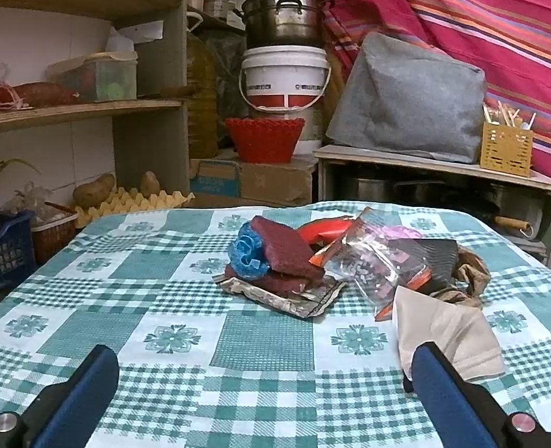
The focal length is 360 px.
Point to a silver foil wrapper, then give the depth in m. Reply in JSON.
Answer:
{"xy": [293, 304], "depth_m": 0.329}

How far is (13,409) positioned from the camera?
0.181 metres

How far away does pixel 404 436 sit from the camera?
18.5 centimetres

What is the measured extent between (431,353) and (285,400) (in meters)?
0.153

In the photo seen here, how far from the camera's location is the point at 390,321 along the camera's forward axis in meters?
0.313

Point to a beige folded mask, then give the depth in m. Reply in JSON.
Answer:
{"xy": [449, 328], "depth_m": 0.237}

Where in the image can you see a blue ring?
(249, 253)

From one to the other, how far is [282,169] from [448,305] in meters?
0.684

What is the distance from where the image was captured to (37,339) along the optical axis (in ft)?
0.872

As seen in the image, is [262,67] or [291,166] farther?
[262,67]

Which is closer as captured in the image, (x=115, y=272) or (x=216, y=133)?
(x=115, y=272)

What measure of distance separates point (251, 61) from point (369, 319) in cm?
104.7

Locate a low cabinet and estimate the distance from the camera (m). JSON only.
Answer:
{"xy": [437, 181], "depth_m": 1.059}

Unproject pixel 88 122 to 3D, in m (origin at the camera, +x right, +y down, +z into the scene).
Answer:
(-0.532, -0.300, 0.900)

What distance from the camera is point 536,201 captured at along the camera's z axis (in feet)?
2.808

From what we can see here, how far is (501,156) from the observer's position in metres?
0.842

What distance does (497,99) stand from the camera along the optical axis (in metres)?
1.048

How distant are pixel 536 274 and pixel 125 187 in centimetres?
107.1

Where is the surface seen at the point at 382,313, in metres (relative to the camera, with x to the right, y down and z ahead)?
(0.101, 0.082, 0.317)

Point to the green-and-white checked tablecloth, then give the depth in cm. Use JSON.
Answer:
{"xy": [263, 401], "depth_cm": 22.1}

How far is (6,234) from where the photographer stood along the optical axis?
0.461 m

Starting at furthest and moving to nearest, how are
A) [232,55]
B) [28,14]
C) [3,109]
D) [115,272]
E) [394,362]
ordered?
[232,55] → [28,14] → [3,109] → [115,272] → [394,362]

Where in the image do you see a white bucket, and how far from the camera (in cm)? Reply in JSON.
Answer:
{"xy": [285, 79], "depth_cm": 110.3}
